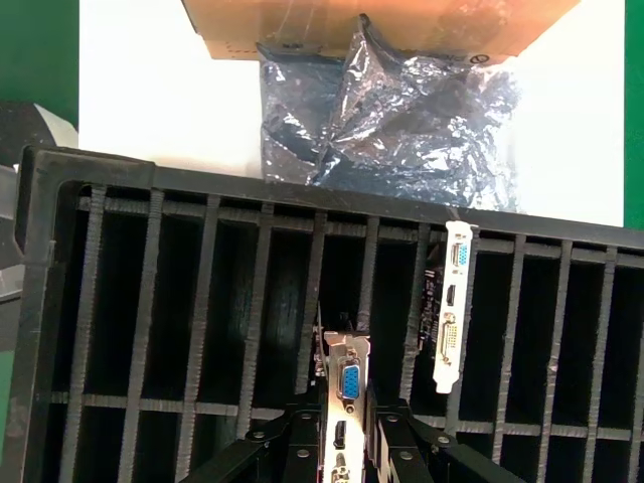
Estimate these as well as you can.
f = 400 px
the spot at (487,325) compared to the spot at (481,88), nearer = spot at (487,325)
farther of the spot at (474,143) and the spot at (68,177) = spot at (474,143)
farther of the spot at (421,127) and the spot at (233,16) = spot at (421,127)
